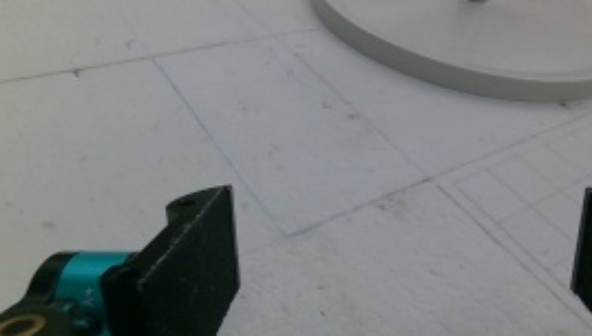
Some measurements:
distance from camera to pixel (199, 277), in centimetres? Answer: Estimated at 8.4 cm.
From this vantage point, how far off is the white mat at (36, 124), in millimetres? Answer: It's about 196 mm away.
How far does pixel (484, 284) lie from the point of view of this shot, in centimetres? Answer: 14.7 cm or so.
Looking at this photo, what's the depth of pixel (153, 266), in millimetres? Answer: That's 71 mm.
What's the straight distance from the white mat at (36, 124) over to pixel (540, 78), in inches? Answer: About 8.9 in.
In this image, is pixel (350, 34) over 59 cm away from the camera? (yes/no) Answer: No.
